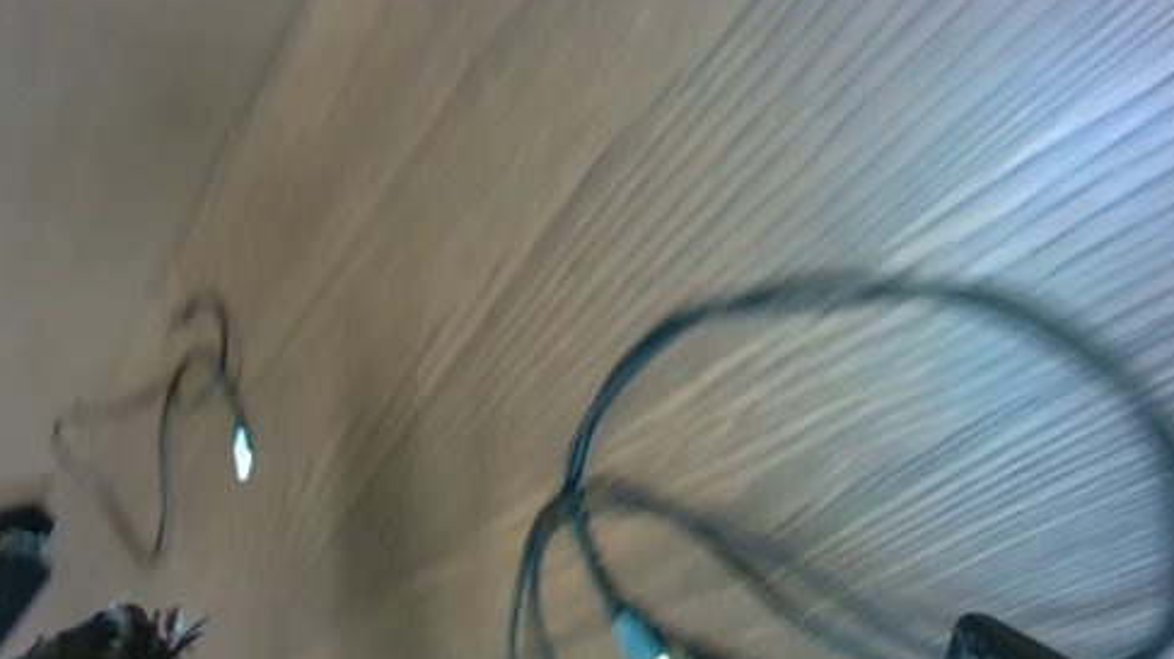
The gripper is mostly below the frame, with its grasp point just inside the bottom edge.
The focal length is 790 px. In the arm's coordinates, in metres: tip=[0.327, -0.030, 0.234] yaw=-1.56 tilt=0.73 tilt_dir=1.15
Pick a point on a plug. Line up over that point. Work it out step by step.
Plug: at (638, 643)
Going straight down, the gripper lands at: (996, 384)
Error right in the picture: about -0.153 m
Error up in the picture: about -0.152 m
Picture right, in the arm's axes = (cos(yaw), sin(yaw)) = (cos(-1.56), sin(-1.56)) = (0.011, -1.000)
Picture up, in the arm's axes = (-sin(yaw), cos(yaw)) = (1.000, 0.011)
Move = error right * picture right + error up * picture up = -0.153 * (0.011, -1.000) + (-0.152) * (1.000, 0.011) = (-0.154, 0.151) m
Target = tip + move = (0.327, -0.030) + (-0.154, 0.151) = (0.173, 0.121) m
Length of the move = sqrt((-0.154)^2 + 0.151^2) = 0.216 m
Lined up already (within 0.02 m)? 0.216 >= 0.02, so no
